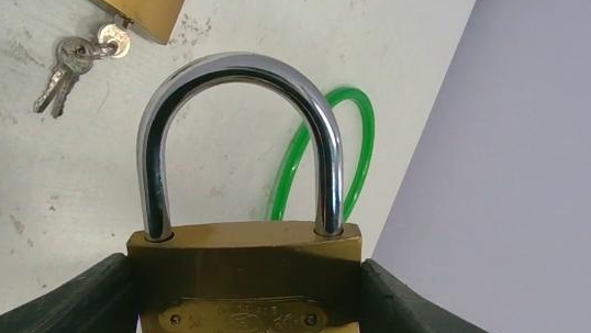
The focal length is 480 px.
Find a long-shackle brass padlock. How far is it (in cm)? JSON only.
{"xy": [246, 285], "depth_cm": 13.6}
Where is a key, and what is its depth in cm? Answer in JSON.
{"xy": [71, 52], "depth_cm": 24.4}
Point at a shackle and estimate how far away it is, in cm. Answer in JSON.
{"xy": [221, 68], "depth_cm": 12.8}
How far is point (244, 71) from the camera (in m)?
0.128
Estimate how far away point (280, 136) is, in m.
0.428
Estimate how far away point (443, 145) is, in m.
0.771
